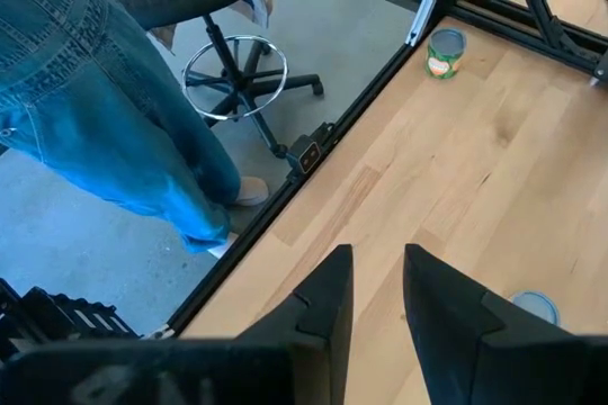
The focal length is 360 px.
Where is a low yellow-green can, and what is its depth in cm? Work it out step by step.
Location: (447, 39)
Edges: (443, 78), (448, 28)
Size in pixels = √((448 - 443)² + (78 - 28)²) = 50 px
Physical size ≈ 8.5 cm
Depth = focal length × physical size / size in pixels = 360 × 8.5 / 50 = 61.2 cm
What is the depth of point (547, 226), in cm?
53.4
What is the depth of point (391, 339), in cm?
48.8
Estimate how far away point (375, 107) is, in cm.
65.0
